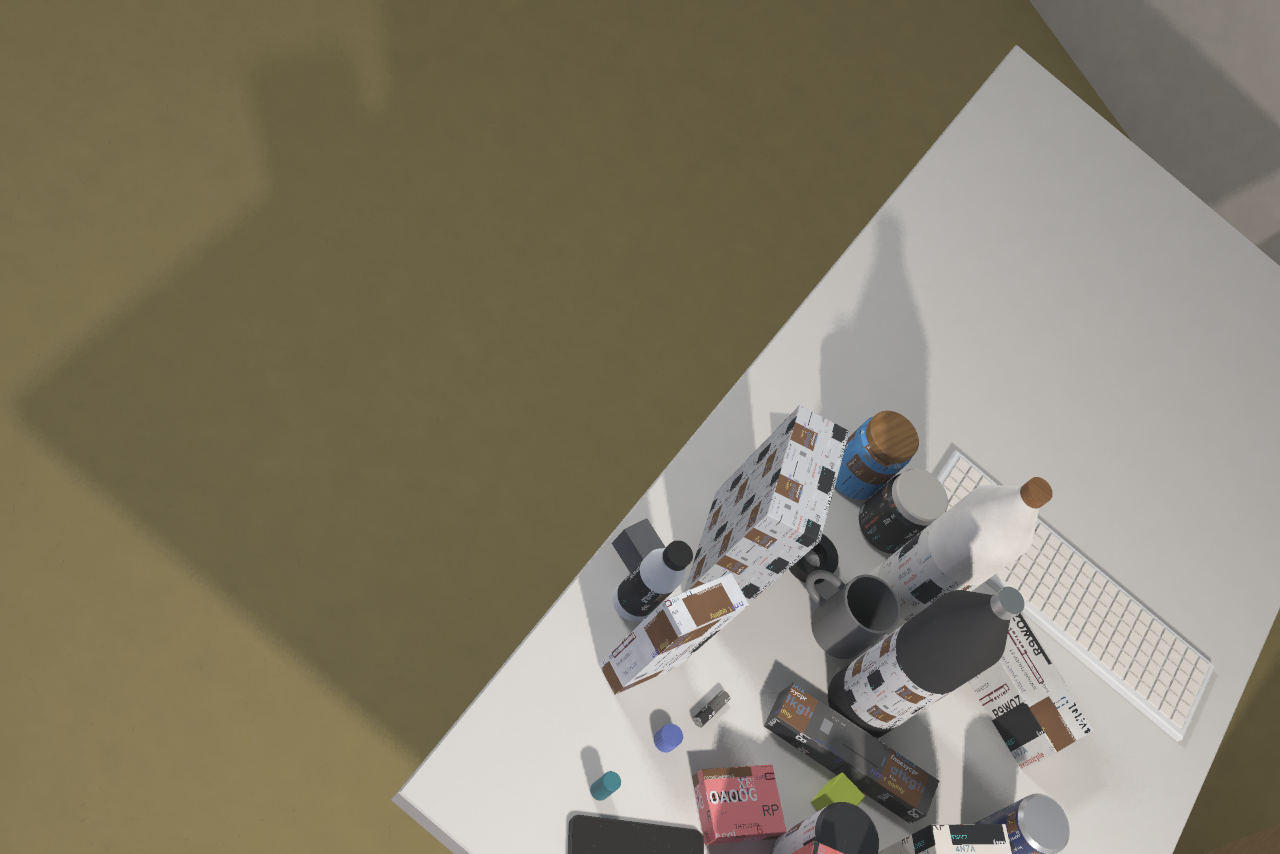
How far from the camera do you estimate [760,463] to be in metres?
1.863

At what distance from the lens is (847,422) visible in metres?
2.130

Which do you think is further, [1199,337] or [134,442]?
[134,442]

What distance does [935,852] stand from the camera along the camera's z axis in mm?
1693

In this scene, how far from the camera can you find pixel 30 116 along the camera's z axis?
2.935 meters

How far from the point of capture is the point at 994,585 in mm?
2088

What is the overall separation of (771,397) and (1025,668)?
45.1 cm

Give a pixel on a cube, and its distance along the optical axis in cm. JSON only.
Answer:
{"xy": [837, 793], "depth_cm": 182.7}

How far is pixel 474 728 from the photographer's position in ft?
5.702

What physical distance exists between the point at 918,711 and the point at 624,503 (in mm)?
1246

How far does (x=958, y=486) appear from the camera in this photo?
2.132 m

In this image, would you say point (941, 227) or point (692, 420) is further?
point (692, 420)

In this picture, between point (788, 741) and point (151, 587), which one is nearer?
point (788, 741)

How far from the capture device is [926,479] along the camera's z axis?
6.590ft

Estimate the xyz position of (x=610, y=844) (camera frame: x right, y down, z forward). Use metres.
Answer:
(-0.030, 0.430, 1.727)

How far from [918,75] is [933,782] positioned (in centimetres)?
238.9

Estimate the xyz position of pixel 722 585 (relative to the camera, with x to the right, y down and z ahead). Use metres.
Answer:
(0.084, 0.162, 1.718)

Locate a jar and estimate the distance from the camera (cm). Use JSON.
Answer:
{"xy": [876, 454], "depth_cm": 199.5}

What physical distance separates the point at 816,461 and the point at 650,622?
25.4 cm
